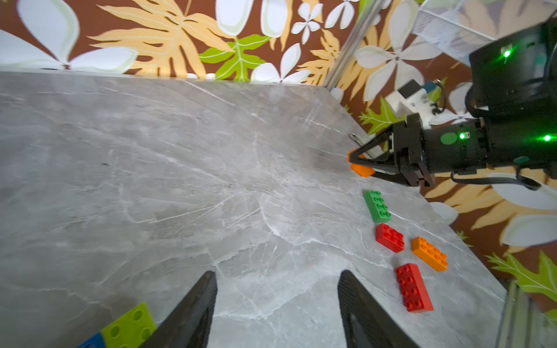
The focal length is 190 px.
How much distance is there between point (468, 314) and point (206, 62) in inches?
29.04

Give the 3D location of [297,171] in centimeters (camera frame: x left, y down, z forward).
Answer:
(-4.3, 0.0, 41.0)

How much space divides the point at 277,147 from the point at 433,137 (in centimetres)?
26.9

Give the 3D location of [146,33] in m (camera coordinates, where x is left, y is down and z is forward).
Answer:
(0.256, -0.253, 0.381)

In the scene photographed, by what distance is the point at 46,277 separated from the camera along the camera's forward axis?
7.47 inches

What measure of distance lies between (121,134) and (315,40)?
565 mm

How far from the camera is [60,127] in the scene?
0.911 feet

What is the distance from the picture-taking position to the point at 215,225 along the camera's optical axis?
28.1 centimetres

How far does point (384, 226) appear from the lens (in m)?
0.381

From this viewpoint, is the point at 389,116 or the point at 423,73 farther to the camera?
the point at 389,116

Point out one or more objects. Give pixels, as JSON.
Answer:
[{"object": "small orange block", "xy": [361, 171]}]

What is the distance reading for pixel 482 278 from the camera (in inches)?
17.21

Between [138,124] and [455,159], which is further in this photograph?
[138,124]

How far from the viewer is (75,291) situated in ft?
0.628

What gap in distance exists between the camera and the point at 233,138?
0.394m

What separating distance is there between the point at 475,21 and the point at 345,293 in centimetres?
65.8

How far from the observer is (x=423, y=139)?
0.252 metres

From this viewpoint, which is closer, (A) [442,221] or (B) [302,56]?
(A) [442,221]
